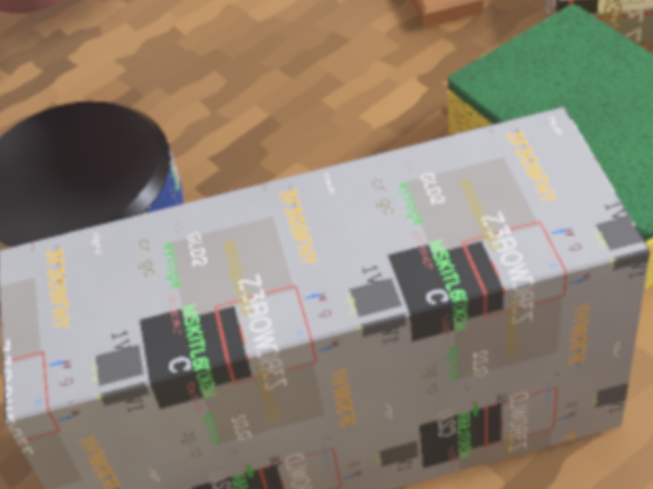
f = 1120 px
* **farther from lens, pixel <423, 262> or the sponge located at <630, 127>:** The sponge located at <630, 127>.
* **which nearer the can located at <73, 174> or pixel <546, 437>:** Pixel <546, 437>.
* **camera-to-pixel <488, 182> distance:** 34.3 centimeters.
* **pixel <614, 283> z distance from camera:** 32.9 centimeters.
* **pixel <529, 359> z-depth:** 34.8 centimeters.
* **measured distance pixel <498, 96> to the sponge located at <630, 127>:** 5.4 centimeters.
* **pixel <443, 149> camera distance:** 35.4 centimeters.
